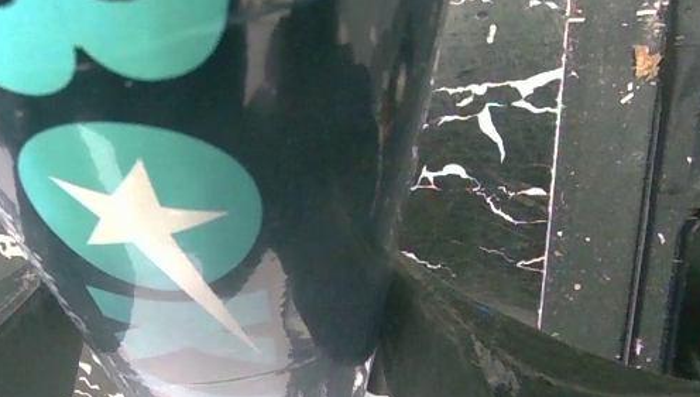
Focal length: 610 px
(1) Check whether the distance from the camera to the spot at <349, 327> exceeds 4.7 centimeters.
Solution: Yes
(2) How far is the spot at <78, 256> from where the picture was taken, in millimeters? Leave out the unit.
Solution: 79
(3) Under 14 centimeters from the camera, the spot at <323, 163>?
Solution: Yes
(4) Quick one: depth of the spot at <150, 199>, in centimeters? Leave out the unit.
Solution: 7.0
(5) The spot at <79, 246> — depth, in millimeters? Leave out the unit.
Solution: 77
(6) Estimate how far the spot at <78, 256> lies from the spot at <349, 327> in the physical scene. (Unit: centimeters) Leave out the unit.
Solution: 4.9
